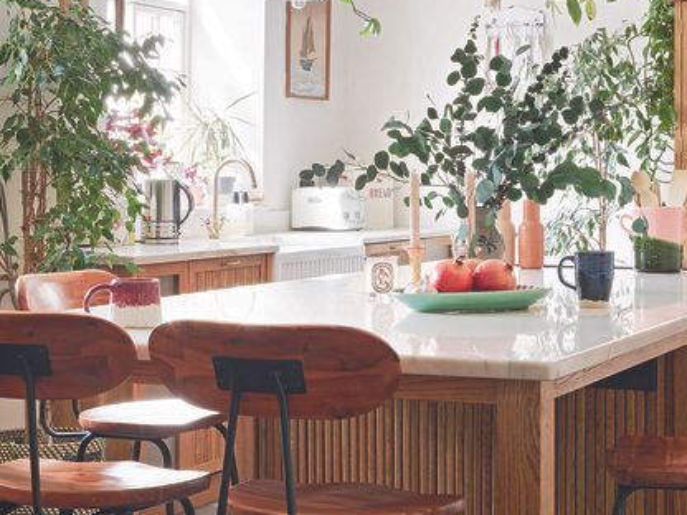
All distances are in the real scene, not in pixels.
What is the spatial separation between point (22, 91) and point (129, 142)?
1360 mm

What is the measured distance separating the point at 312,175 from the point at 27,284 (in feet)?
15.9

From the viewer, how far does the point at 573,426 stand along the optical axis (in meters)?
3.74

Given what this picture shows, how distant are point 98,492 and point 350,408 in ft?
1.69

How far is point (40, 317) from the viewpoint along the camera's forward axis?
2516 millimetres

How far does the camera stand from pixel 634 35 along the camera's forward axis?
767 centimetres

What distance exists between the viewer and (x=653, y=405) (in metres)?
3.70

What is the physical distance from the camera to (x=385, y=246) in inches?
292

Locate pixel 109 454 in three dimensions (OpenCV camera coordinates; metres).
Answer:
(-0.77, 0.65, 5.51)

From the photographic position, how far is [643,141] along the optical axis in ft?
26.1

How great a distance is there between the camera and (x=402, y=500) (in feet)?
8.92

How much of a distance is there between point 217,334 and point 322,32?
20.1ft

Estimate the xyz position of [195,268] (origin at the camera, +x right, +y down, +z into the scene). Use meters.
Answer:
(-0.52, 0.04, 5.92)

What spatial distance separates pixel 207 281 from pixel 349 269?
127 centimetres

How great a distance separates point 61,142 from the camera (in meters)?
4.97

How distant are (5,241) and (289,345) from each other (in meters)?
2.84

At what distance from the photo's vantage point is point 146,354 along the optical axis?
9.08 ft

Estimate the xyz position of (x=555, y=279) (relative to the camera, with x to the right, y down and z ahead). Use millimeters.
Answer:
(565, 61, 4577)
